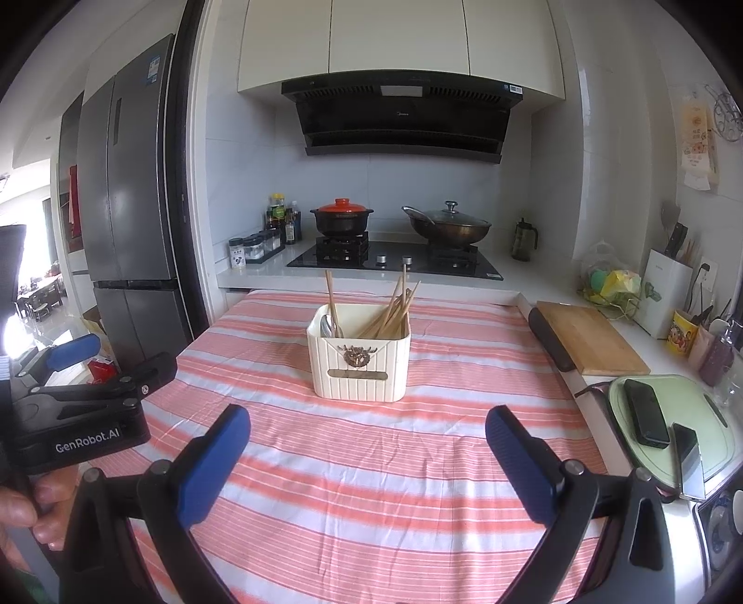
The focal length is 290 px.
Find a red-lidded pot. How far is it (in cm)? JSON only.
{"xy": [342, 216], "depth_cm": 101.4}
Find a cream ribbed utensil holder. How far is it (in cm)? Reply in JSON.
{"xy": [359, 358], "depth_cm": 43.6}
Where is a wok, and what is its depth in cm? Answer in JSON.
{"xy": [448, 226], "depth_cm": 91.4}
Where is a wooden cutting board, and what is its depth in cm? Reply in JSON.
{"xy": [590, 337], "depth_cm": 50.6}
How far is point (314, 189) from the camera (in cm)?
130.0
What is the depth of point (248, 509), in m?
0.285
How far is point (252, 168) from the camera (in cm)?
105.4
